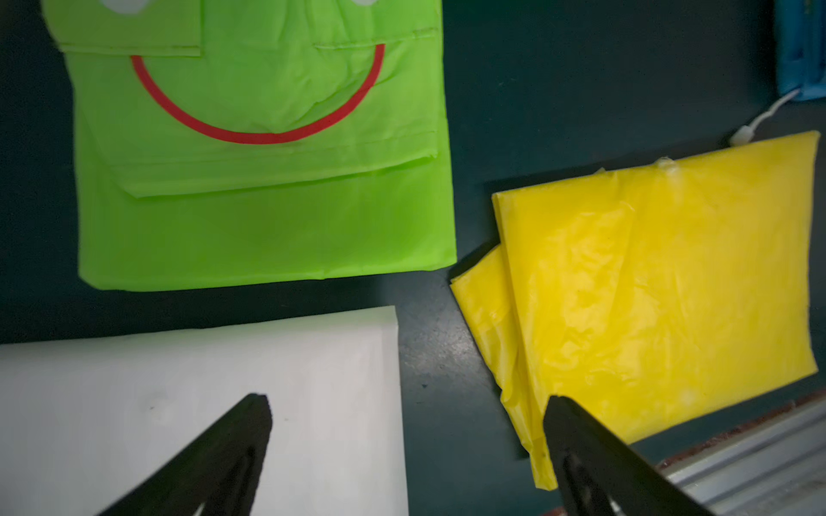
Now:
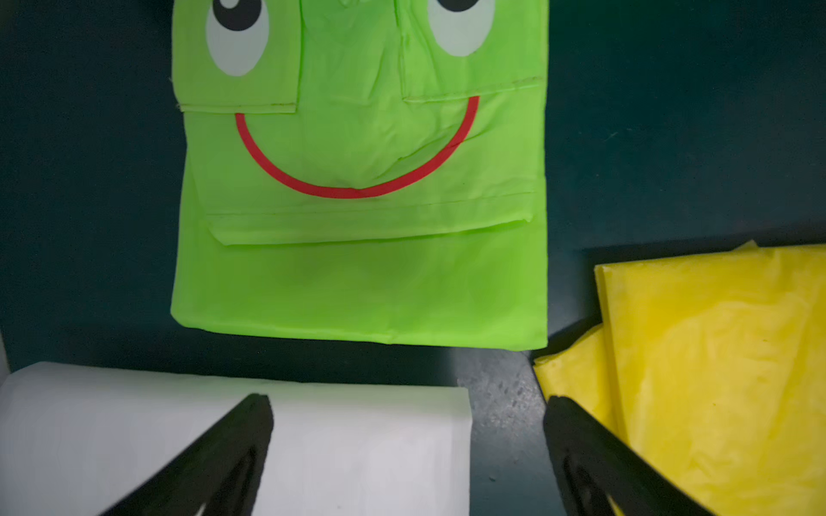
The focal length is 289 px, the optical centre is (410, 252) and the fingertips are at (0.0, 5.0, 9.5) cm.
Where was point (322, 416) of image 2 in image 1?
[262, 348]
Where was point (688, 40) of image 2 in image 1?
[552, 3]
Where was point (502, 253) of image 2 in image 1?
[415, 188]
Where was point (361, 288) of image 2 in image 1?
[289, 230]
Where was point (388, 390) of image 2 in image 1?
[323, 316]
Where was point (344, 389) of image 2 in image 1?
[281, 323]
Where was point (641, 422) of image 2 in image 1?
[530, 314]
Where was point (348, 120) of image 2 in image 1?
[259, 65]
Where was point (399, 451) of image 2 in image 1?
[337, 364]
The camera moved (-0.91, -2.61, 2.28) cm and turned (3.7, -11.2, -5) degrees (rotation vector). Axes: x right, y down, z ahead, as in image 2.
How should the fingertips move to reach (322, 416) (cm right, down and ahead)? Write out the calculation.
Match in image 1: (262, 348)
Lens distortion: small
Without the rotation = (262, 348) rotated by (-3.7, 11.2, 5) degrees = (317, 350)
Parallax in y = 350 - 416 = -66 px
Pixels from centre = 350 - 252 = 98 px
Depth = (focal length · move down - pixels from centre · move ahead) / parallax = (289 · (-2.61) - 98 · 2.28) / (-66) = (-754.29 - 223.44) / (-66) = -977.73 / (-66) = 14.8 cm
Right of the camera ≈ -4.5 cm
Down from the camera ≈ 7.9 cm
From the fingertips = (right, down, depth) - fingertips = (-4.5, 7.9, 14.8) - (0.0, 5.0, 9.5) = (-4.5, 2.9, 5.3) cm
If I closed now, would that point be between the fingertips? no
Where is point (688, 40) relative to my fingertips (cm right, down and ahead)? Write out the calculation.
Match in image 1: (552, 3)
Lens distortion: small
Without the rotation = (552, 3) rotated by (-3.7, 11.2, 5) degrees = (643, 21)
Parallax in x = 643 - 688 = -45 px
Pixels from centre = 643 - 410 = 233 px
Depth = (focal length · move right - pixels from centre · move ahead) / parallax = (289 · (-0.91) - 233 · 2.28) / (-45) = (-262.99 - 531.24) / (-45) = -794.23 / (-45) = 17.6 cm
Right of the camera ≈ 17.1 cm
Down from the camera ≈ -12.1 cm
From the fingertips = (right, down, depth) - fingertips = (17.1, -12.1, 17.6) - (0.0, 5.0, 9.5) = (17.1, -17.1, 8.1) cm
If I closed now, would that point be between the fingertips? no
